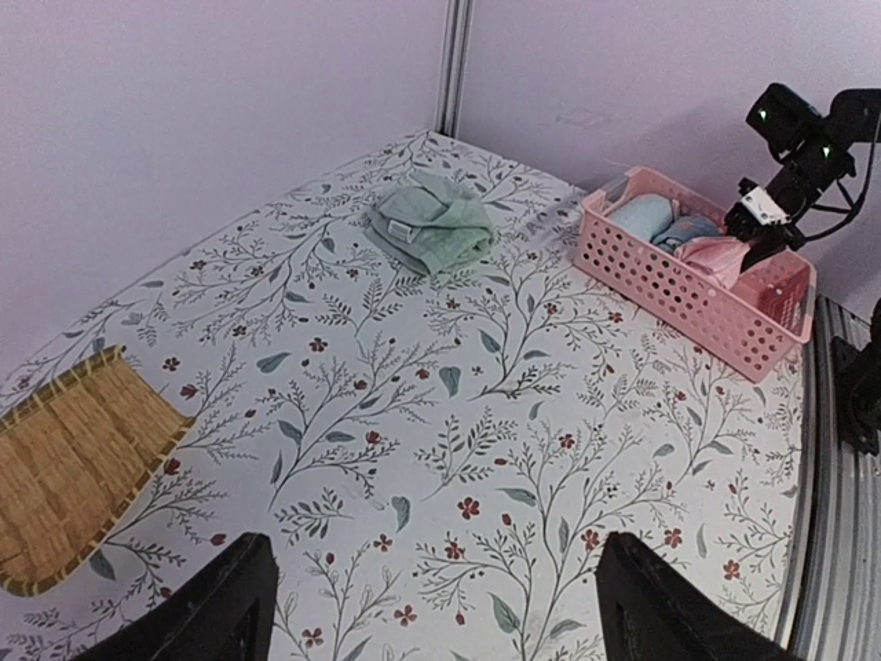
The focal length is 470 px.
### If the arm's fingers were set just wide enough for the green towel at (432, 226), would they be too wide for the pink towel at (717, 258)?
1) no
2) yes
2

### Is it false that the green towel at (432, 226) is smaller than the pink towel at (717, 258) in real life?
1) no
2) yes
2

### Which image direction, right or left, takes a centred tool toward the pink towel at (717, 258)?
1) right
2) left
1

